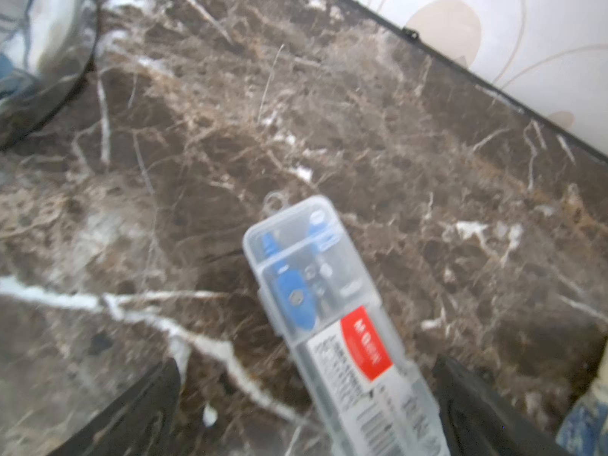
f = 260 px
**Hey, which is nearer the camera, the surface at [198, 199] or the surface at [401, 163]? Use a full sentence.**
Weighing the surface at [198, 199] against the surface at [401, 163] for camera distance, the nearer is the surface at [198, 199].

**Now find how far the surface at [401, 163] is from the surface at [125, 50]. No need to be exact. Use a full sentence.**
The distance of the surface at [125, 50] from the surface at [401, 163] is about 15 centimeters.

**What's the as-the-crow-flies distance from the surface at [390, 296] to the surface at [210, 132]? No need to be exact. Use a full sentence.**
A straight line from the surface at [390, 296] to the surface at [210, 132] would be 12 centimeters long.

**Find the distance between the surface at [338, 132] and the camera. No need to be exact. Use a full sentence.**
The distance from the camera to the surface at [338, 132] comes out to 14 centimeters.

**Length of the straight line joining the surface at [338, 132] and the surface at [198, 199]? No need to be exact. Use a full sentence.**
Between the surface at [338, 132] and the surface at [198, 199], the distance is 8 centimeters.

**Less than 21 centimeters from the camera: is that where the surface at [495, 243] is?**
Yes

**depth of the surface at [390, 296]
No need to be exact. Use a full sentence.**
The surface at [390, 296] has a depth from the camera of 12 centimeters.

